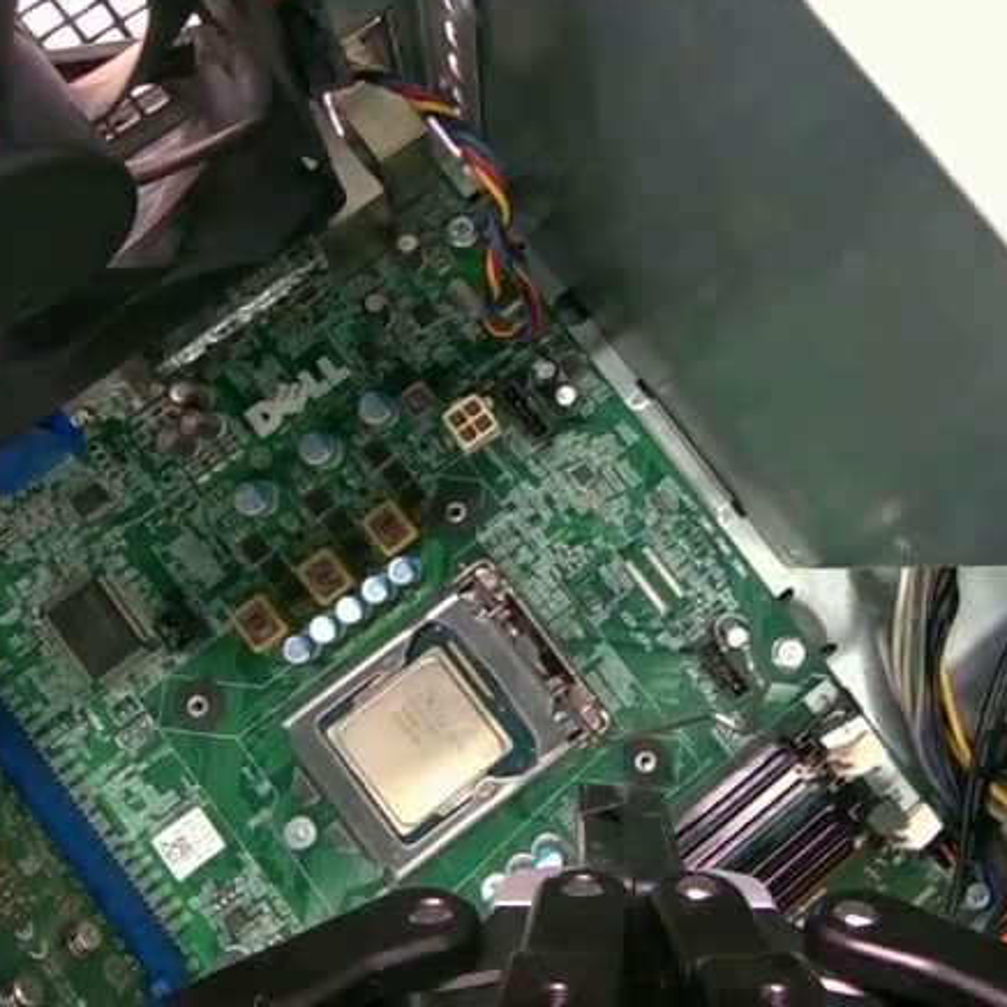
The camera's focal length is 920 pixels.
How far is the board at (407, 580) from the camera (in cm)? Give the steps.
Real size: about 15.9 cm
Opposite edges: (82, 808), (637, 420)
Size in the image = sqrt((637 - 82)^2 + (808 - 420)^2) = 677 px
Distance = focal length * real size / size in the image = 920 * 15.9 / 677 = 21.6 cm
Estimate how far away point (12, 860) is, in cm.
18.1
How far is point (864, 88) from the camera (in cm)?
9.2
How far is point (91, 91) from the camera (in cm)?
13.4
